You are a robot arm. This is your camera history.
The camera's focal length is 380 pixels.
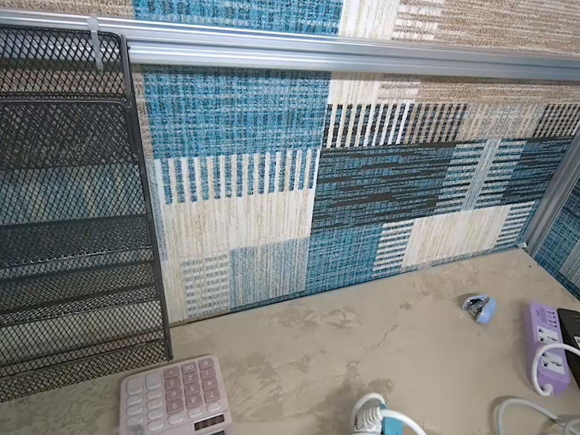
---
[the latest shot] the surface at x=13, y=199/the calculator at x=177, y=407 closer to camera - the surface at x=13, y=199
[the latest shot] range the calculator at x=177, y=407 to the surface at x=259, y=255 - 21.3 centimetres
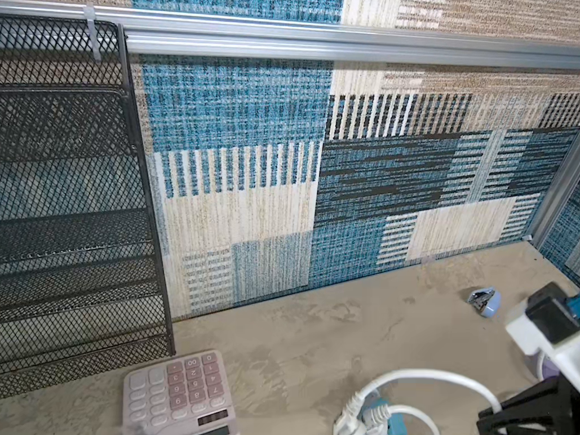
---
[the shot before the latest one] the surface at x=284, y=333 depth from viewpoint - 58.3 centimetres
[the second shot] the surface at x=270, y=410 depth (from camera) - 47.6 centimetres
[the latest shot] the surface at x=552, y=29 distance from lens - 53.3 centimetres
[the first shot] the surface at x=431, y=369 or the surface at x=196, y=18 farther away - the surface at x=431, y=369
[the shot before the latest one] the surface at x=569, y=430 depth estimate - 46.8 centimetres
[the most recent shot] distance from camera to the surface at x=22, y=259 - 42.8 centimetres
